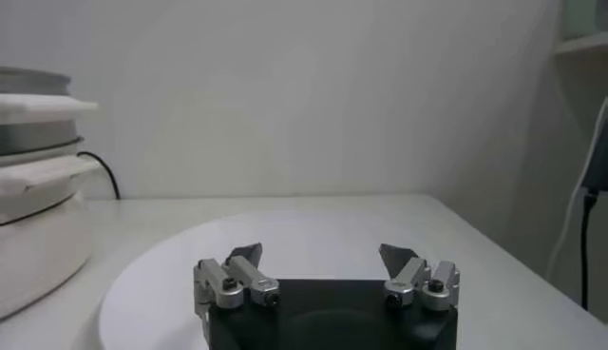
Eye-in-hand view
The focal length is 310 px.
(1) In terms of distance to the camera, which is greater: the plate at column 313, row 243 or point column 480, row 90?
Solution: Point column 480, row 90 is the farther one.
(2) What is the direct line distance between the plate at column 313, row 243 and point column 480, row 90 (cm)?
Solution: Just about 44.3 cm.
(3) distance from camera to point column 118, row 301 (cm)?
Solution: It's roughly 26.5 cm from the lens.
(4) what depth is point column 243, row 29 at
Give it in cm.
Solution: Somewhere near 55.9 cm.
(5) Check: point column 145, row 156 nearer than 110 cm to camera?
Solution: yes
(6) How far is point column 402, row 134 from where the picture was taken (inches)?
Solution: It's 24.0 in away.
